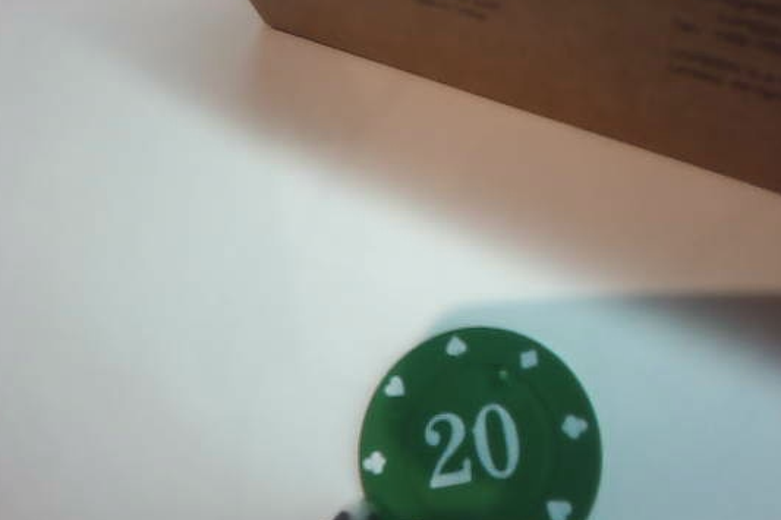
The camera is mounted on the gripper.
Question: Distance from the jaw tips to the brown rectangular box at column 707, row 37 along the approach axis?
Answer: Roughly 25 millimetres

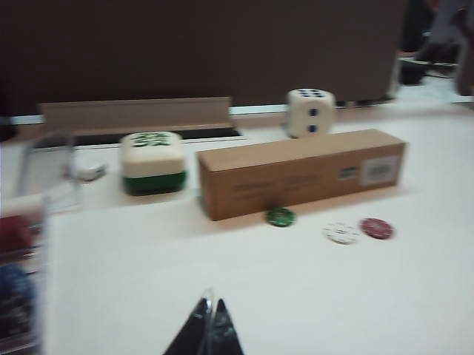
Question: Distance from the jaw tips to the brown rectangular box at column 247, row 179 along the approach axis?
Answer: Roughly 285 millimetres

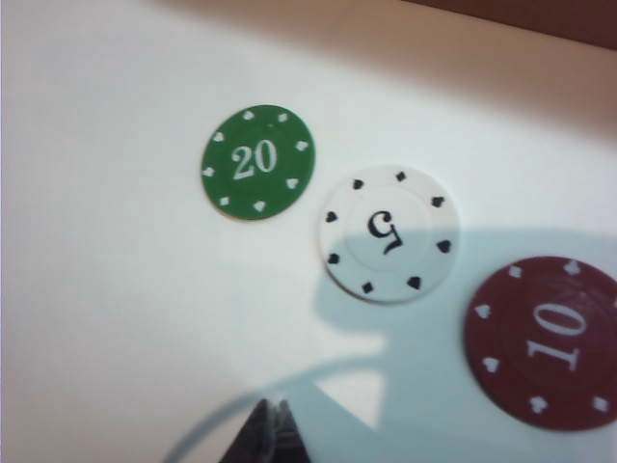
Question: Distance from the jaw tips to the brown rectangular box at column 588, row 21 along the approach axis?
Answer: Roughly 64 millimetres

